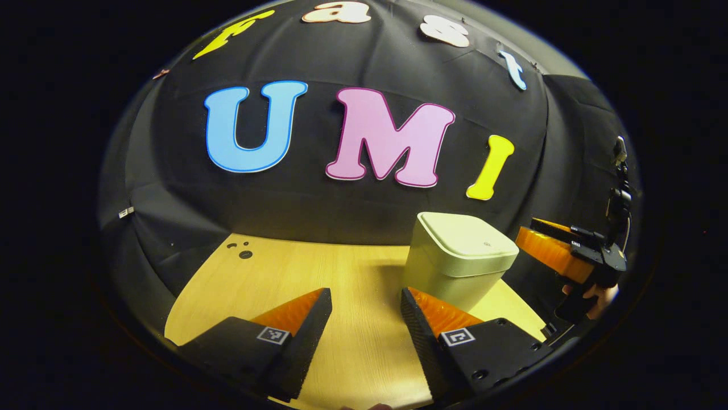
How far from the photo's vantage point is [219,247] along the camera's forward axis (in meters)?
0.532

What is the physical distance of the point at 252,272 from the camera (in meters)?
0.463

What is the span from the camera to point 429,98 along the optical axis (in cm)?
42.4

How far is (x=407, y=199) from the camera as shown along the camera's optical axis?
0.595m

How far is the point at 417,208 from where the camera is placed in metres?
0.622

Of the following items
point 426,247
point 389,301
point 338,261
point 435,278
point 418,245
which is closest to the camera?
point 435,278

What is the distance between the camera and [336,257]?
0.608 metres

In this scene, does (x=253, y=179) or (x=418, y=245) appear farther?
(x=253, y=179)

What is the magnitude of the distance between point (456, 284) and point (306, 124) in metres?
0.532

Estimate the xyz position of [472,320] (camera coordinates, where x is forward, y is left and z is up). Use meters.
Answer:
(0.080, -0.070, -0.081)

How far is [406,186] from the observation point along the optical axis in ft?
1.866

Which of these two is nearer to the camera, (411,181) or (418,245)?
(418,245)

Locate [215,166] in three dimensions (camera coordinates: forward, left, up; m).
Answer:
(0.411, 0.461, 0.150)

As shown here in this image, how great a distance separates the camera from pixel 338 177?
514 mm

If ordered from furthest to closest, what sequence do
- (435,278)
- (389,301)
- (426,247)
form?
1. (389,301)
2. (426,247)
3. (435,278)

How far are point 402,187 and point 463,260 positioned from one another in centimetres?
37.4

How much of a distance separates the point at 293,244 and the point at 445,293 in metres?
0.568

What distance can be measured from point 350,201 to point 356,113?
0.303m

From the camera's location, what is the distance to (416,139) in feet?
1.591

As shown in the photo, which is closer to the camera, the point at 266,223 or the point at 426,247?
the point at 426,247

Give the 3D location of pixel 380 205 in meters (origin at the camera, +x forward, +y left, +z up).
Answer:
(0.595, -0.055, 0.014)

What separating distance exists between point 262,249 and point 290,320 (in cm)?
60.8

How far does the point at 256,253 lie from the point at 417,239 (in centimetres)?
54.3
